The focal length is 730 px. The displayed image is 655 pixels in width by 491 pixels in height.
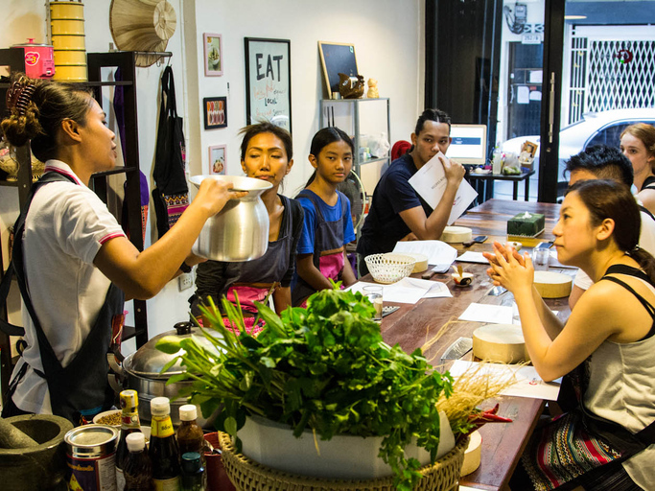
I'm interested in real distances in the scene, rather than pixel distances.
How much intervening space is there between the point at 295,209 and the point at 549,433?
1.21 meters

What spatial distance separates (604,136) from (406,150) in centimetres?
196

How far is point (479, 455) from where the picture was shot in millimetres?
1556

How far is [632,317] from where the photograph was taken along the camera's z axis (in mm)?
1805

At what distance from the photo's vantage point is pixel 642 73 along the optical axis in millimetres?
6489

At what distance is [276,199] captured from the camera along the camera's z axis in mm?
2641

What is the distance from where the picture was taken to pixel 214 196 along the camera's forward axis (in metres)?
1.75

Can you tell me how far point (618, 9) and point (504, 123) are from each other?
4.63ft

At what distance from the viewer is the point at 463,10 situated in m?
6.93

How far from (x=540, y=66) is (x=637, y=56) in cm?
84

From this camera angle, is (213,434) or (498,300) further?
(498,300)

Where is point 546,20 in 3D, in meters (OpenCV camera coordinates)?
(2.00, -2.06, 6.62)

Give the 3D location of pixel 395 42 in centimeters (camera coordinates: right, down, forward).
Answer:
(63, -188, 671)

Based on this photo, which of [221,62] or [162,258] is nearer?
[162,258]

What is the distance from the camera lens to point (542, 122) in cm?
677

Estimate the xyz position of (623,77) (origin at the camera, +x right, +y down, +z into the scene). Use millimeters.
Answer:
(2719, -1544, 6619)

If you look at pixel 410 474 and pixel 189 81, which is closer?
pixel 410 474

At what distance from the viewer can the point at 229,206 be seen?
182 centimetres

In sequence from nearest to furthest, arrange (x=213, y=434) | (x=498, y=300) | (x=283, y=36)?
(x=213, y=434)
(x=498, y=300)
(x=283, y=36)

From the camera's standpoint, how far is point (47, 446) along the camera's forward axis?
1290 mm

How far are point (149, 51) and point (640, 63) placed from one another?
4697 millimetres

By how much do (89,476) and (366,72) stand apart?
17.8ft

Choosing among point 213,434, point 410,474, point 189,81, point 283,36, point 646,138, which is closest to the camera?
point 410,474
